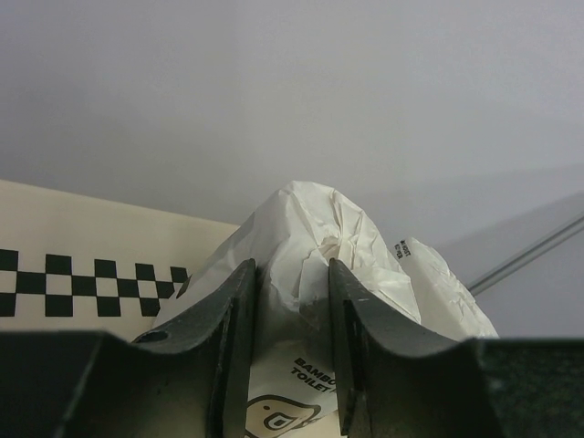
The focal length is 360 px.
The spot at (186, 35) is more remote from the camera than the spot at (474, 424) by 27.9 centimetres.
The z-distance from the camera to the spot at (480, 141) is 54.5 centimetres.
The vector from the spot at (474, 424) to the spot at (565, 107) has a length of 67.0 centimetres.
